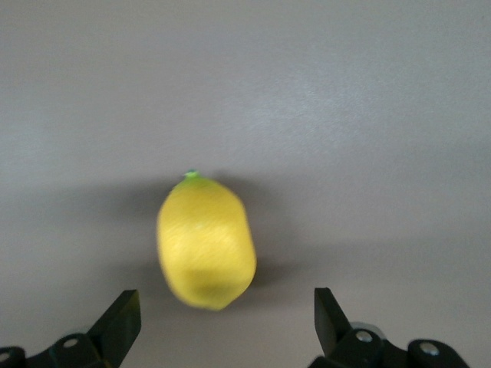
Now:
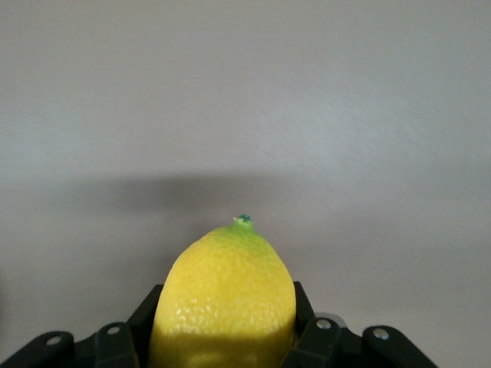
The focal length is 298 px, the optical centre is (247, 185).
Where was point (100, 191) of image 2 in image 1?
out of view
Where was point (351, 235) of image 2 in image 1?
[253, 147]
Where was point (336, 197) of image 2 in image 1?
[232, 105]
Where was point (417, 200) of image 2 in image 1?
[321, 102]
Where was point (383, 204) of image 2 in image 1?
[284, 109]
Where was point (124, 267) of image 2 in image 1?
[9, 204]
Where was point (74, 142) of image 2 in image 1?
out of view
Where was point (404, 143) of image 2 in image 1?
[301, 38]
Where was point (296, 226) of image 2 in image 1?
[192, 141]
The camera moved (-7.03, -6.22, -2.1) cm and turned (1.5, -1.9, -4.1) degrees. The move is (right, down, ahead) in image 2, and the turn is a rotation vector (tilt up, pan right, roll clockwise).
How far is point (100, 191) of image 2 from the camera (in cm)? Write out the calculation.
In image 1: out of view, so can't triangulate
Depth ≈ 24.7 cm
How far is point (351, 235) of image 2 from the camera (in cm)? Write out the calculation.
In image 1: (253, 147)
Lens distortion: small
Without the rotation = (253, 147) rotated by (-1.5, 1.9, 4.1) degrees = (265, 156)
Disparity in x = 265 − 351 = -86 px
Pixels from centre = 265 − 247 = 18 px
Depth = (focal length × move right − pixels from centre × move ahead) / disparity = (298 × (-7.03) − 18 × (-2.1)) / (-86) = (-2094.94 − (-37.8)) / (-86) = -2057.14 / (-86) = 23.9 cm
